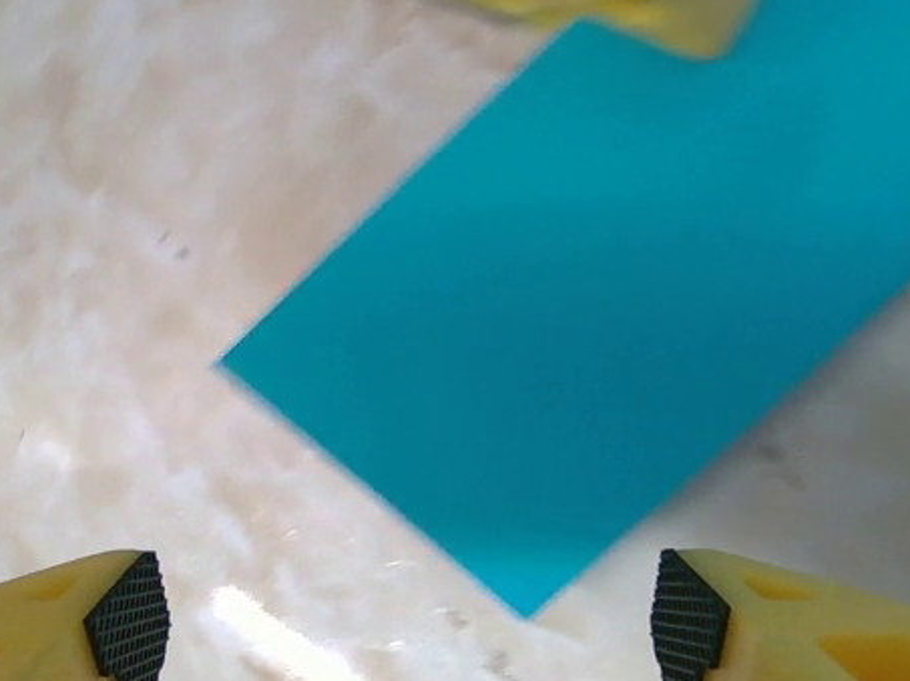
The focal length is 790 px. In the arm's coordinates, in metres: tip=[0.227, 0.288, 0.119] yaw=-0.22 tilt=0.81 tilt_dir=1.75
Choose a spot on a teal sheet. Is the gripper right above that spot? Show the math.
Teal sheet: pixel (653, 236)
Where the gripper would land: (555, 554)
Gap right in the image ≈ 0.028 m
Gap up in the image ≈ 0.058 m
Image right, in the arm's axes = (cos(yaw), sin(yaw)) = (cos(-0.22), sin(-0.22)) = (0.976, -0.218)
Image up, in the arm's axes = (-sin(yaw), cos(yaw)) = (0.218, 0.976)
Move = gap right × image right + gap up × image up = 0.028 × (0.976, -0.218) + 0.058 × (0.218, 0.976) = (0.040, 0.051) m
Goal = tip + move = (0.227, 0.288) + (0.040, 0.051) = (0.267, 0.339) m
Distance to move = √(0.040² + 0.051²) = 0.065 m
Lined up (within 0.02 m)? 0.065 ≥ 0.02, so no
